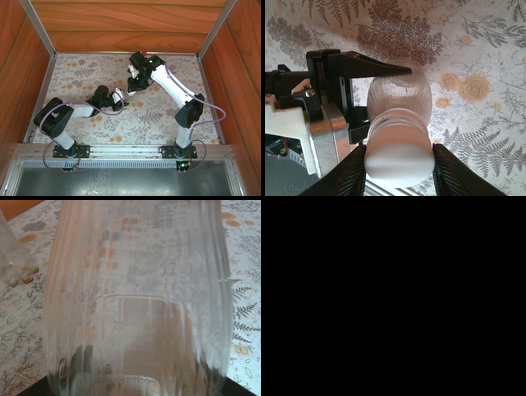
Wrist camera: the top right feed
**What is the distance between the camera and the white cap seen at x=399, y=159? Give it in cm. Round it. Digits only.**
9

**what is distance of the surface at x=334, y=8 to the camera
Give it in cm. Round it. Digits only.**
29

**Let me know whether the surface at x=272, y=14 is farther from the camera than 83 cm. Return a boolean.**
False

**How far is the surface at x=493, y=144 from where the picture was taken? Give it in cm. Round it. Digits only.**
27

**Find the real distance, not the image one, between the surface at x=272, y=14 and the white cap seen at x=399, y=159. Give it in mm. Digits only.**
422

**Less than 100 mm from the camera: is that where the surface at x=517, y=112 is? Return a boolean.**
False

